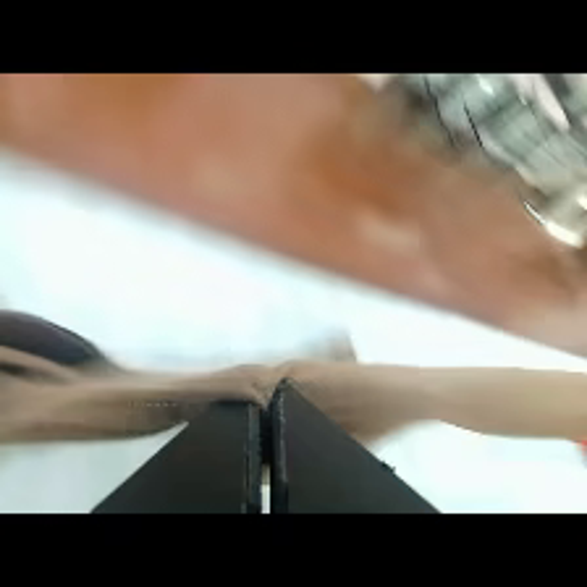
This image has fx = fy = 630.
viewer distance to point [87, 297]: 61.9 cm
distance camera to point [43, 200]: 63.8 cm
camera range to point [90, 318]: 60.3 cm
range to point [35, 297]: 57.5 cm
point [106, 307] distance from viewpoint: 63.0 cm
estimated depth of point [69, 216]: 65.0 cm
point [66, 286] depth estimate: 60.4 cm
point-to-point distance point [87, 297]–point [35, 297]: 5.6 cm
